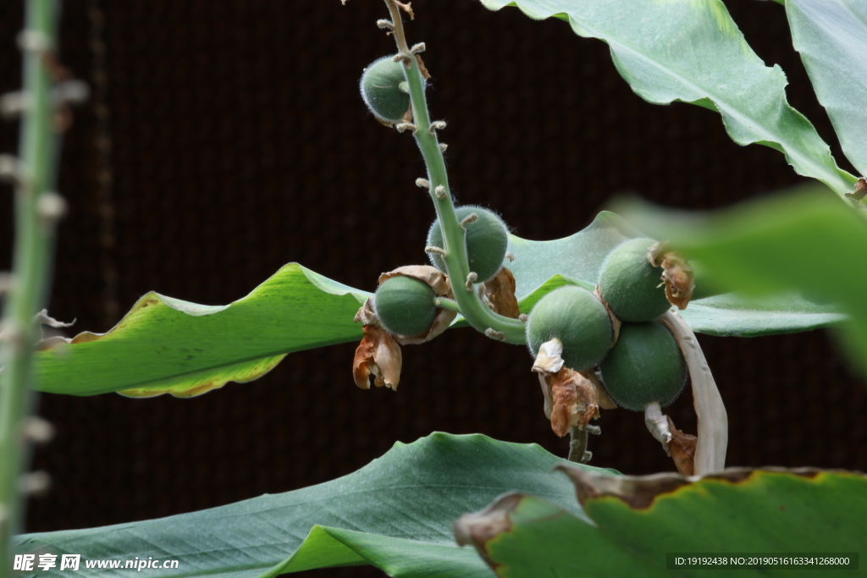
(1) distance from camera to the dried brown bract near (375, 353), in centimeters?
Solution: Around 29.3 centimeters.
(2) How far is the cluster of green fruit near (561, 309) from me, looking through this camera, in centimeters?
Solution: About 25.8 centimeters.
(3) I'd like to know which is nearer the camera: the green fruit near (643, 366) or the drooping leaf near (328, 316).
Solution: It looks like the green fruit is nearer.
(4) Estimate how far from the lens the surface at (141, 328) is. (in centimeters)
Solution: 31.3 centimeters from the camera.
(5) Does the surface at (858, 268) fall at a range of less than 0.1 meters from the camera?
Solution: no
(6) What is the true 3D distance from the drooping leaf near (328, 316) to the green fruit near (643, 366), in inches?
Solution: They're about 3.6 inches apart.
